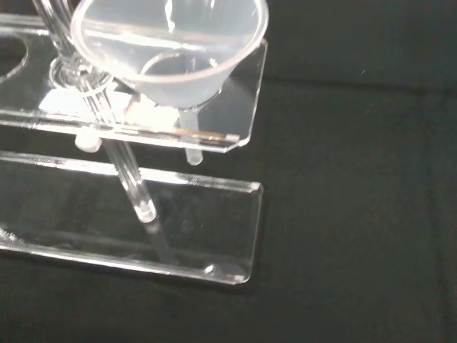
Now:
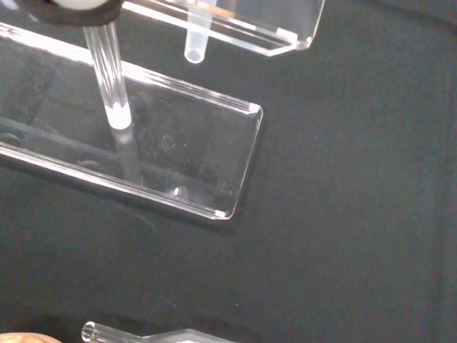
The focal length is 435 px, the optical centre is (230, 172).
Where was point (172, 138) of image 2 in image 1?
[191, 221]
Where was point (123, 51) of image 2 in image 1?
[144, 160]
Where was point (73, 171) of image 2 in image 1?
[115, 262]
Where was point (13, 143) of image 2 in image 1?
[66, 248]
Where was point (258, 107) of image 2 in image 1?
[259, 184]
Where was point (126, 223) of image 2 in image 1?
[162, 299]
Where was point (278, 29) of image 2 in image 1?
[227, 134]
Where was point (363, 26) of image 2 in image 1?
[337, 102]
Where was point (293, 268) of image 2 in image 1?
[309, 316]
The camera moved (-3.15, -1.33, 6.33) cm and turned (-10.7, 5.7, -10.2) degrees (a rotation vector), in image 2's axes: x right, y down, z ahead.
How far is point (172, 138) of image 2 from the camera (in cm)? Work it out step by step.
Same point in image 1: (191, 221)
Lens distortion: small
With the camera's turn undone = (191, 221) rotated by (10.7, -5.7, 10.2) degrees = (146, 128)
Parallax in x = 146 − 172 = -26 px
Pixels from centre = 146 − 230 = -84 px
Depth = (focal length × move right − pixels from centre × move ahead) ÷ parallax = (435 × (-3.15) − (-84) × 6.33) ÷ (-26) = (-1370.25 − (-531.72)) ÷ (-26) = -838.53 ÷ (-26) = 32.3 cm
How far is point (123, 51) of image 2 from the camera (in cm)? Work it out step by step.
Same point in image 1: (144, 160)
Lens distortion: small
With the camera's turn undone = (144, 160) rotated by (10.7, -5.7, 10.2) degrees = (106, 56)
Parallax in x = 106 − 123 = -17 px
Pixels from centre = 106 − 230 = -124 px
Depth = (focal length × move right − pixels from centre × move ahead) ÷ parallax = (435 × (-3.15) − (-124) × 6.33) ÷ (-17) = (-1370.25 − (-784.92)) ÷ (-17) = -585.33 ÷ (-17) = 34.4 cm
